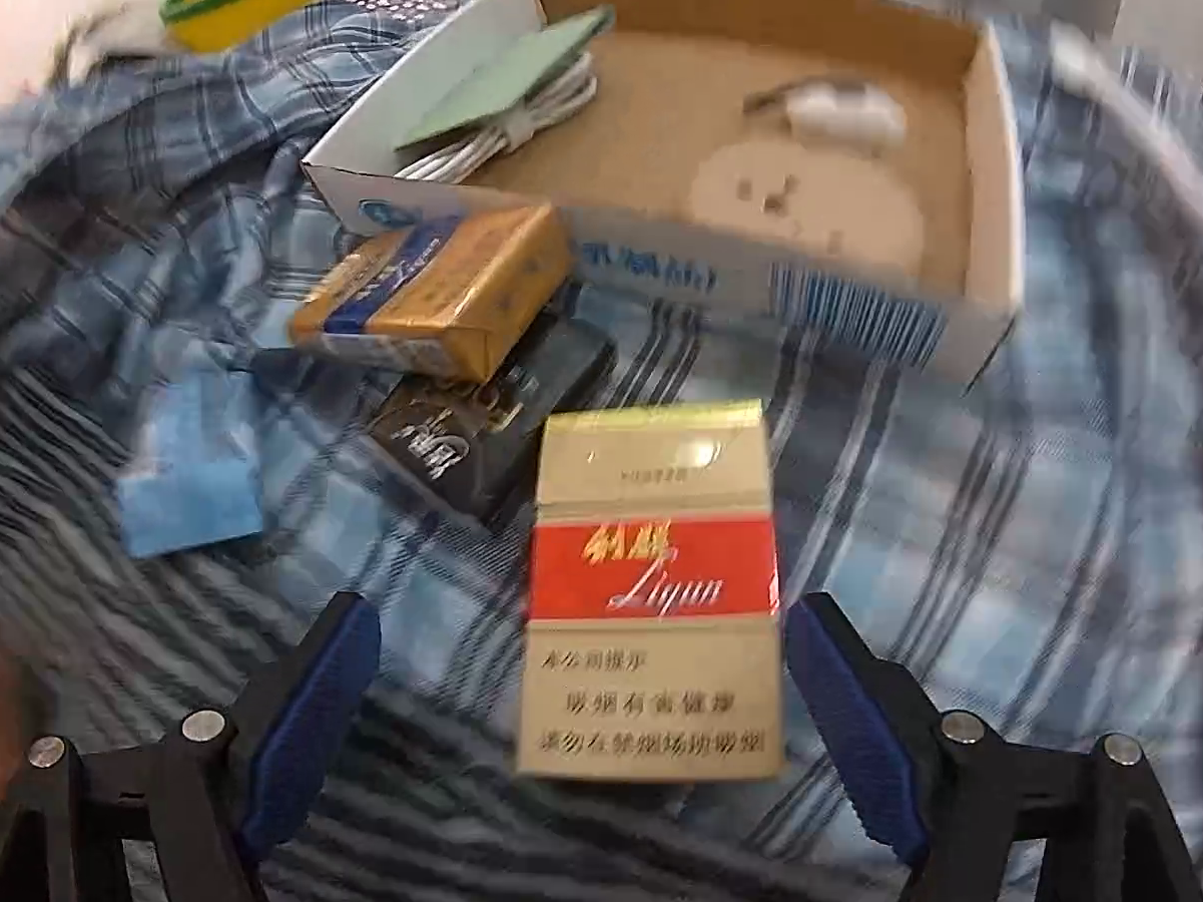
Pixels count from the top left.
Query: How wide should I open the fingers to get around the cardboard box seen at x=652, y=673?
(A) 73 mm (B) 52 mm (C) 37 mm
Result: (B) 52 mm
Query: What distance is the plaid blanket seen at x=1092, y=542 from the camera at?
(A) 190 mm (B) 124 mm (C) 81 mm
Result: (B) 124 mm
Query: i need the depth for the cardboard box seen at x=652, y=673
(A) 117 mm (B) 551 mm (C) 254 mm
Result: (A) 117 mm
